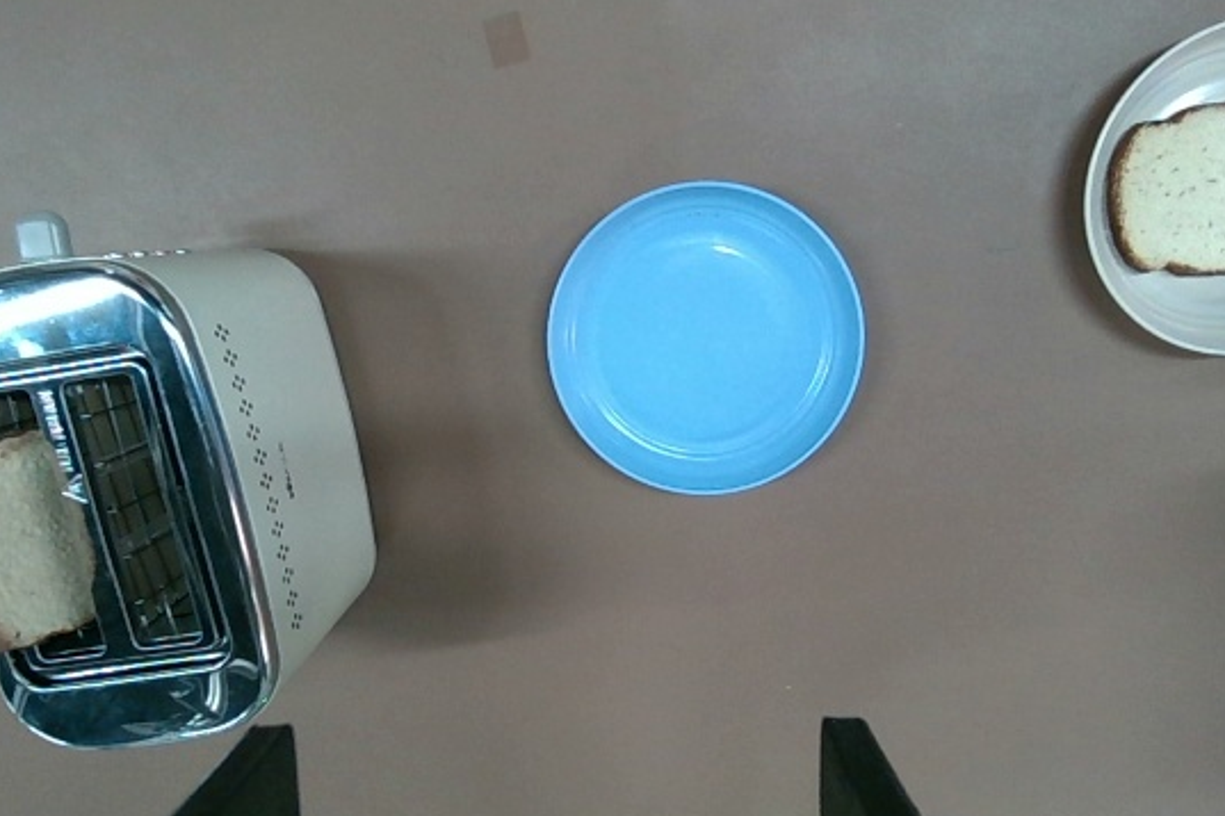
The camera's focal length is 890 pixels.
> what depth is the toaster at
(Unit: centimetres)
The estimated depth of the toaster from the camera is 41.5 centimetres.
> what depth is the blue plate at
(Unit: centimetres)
The estimated depth of the blue plate from the camera is 57.4 centimetres.
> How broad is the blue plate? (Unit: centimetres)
The width across the blue plate works out to 20.0 centimetres.
